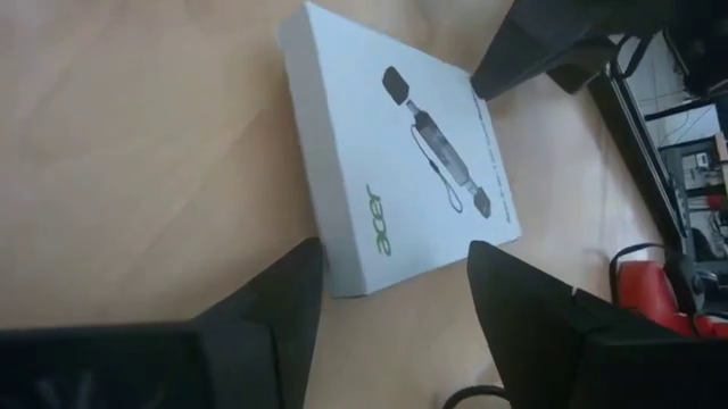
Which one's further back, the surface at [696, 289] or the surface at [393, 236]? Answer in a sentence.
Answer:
Of the surface at [696, 289] and the surface at [393, 236], the more distant from the viewpoint is the surface at [696, 289].
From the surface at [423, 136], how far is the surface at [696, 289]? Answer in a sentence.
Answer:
In the real scene, the surface at [423, 136] and the surface at [696, 289] are separated by 33.6 centimetres, point to point.
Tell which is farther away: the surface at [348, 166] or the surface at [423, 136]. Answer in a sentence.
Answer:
Given the surface at [348, 166] and the surface at [423, 136], the farther one from the lens is the surface at [423, 136].
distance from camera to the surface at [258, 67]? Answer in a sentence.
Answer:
As far as I can tell, the surface at [258, 67] is 11.0 centimetres from the camera.
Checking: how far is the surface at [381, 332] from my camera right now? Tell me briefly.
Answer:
The surface at [381, 332] sits 12.6 centimetres from the camera.
